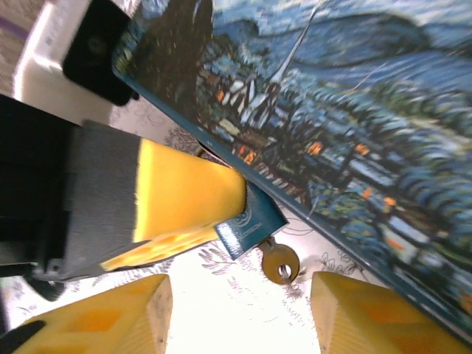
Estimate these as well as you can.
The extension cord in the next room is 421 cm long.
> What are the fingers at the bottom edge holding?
Nothing
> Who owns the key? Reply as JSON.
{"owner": null, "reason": "can't tell from the photo"}
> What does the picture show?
A black gripper arm with a yellow tip is at a small blue lock with a key in it, beside a panel printed with a swirling blue night painting, on a white patterned surface.
> what move, relative to the hand itself, reaches the blue padlock at (251, 225)
Answer in cm.
right: 0.4; up: 1.3; forward: 1.6
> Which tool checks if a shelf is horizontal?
A spirit level
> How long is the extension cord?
421 cm
